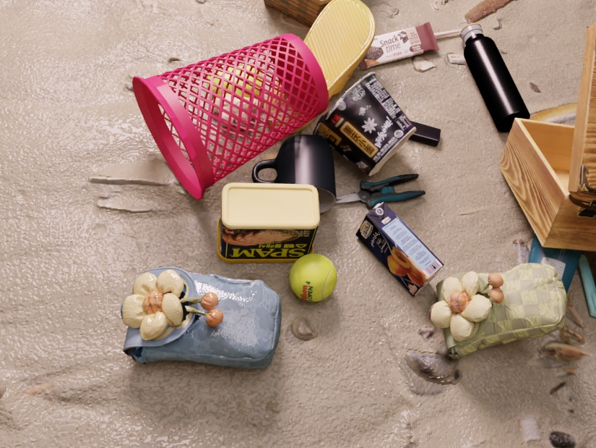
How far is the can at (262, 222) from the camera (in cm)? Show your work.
Edge pixels: (217, 222), (319, 222)
True size parallel to the image plane ~ 14.1 cm
Size in pixels = 319 - 217 = 102 px
Focal length ~ 660 px
Distance = focal length * true size / size in pixels = 660 * 14.1 / 102 = 91.2 cm
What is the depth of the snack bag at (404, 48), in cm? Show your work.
Edge pixels: (360, 65), (437, 45)
True size parallel to the image plane ~ 14.2 cm
Size in pixels = sqrt((437 - 360)**2 + (65 - 45)**2) = 80 px
Distance = focal length * true size / size in pixels = 660 * 14.2 / 80 = 117.2 cm
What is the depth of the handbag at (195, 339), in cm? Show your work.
Edge pixels: (127, 327), (279, 336)
True size parallel to the image plane ~ 18.9 cm
Size in pixels = sqrt((279 - 127)**2 + (336 - 327)**2) = 152 px
Distance = focal length * true size / size in pixels = 660 * 18.9 / 152 = 82.1 cm
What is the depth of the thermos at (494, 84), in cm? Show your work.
Edge pixels: (464, 27), (511, 127)
True size parallel to the image plane ~ 19.8 cm
Size in pixels = sqrt((511 - 464)**2 + (127 - 27)**2) = 110 px
Distance = focal length * true size / size in pixels = 660 * 19.8 / 110 = 118.8 cm
